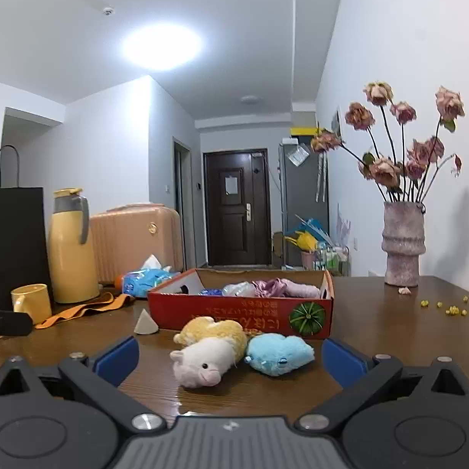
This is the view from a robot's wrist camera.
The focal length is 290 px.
**Which way do you tap the flower vase, left or right in this view, to open the gap between it and the blue plush?**
Right.

**If the image were flipped left-to-right, on which side of the blue plush would the flower vase be, right or left?**
Left.

**In a y-up frame laid over the photo, is the y component of the offset vector from the flower vase toward the blue plush negative or positive?**
Negative.

